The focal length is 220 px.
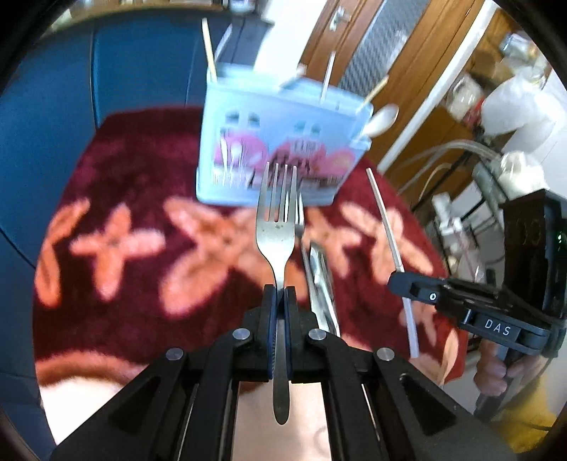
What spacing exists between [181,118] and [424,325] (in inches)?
20.20

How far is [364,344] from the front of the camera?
0.19 meters

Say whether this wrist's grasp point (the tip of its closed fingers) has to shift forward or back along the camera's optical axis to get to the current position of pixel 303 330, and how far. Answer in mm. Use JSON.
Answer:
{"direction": "back", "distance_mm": 47}

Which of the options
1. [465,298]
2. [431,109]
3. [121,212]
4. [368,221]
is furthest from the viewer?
[431,109]

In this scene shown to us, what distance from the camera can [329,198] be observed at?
0.995 feet

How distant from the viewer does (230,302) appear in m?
0.18

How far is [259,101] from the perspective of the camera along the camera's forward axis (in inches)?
6.19

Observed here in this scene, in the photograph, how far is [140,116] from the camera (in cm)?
30.2

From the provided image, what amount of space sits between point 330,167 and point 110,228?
0.840 feet

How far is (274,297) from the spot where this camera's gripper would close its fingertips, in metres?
0.02

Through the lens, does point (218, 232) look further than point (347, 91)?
No

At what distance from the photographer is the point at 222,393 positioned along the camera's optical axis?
0.165 ft

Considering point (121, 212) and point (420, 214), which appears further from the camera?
point (420, 214)

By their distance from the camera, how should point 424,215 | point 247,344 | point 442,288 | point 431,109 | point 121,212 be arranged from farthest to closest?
point 431,109 > point 424,215 > point 121,212 > point 442,288 > point 247,344

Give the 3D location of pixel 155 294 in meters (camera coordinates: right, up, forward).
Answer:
(-0.109, -0.049, 0.158)

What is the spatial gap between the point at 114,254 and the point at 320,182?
247 millimetres

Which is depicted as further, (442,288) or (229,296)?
(229,296)

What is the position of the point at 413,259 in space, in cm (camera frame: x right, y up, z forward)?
(20.4, -3.6, 29.6)

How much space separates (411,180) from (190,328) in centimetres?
131.7

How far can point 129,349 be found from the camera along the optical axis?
0.12 metres

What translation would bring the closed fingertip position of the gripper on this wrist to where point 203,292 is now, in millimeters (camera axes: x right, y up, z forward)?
(-69, -14, 46)

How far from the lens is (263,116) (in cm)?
17.1

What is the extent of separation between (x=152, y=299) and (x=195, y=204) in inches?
4.66

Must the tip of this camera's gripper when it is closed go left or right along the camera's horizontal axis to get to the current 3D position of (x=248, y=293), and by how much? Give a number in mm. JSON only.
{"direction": "left", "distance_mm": 30}

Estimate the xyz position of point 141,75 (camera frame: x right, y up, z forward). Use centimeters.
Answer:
(-43.5, 49.3, 42.2)

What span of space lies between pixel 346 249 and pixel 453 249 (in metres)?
0.36

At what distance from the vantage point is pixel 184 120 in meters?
0.33
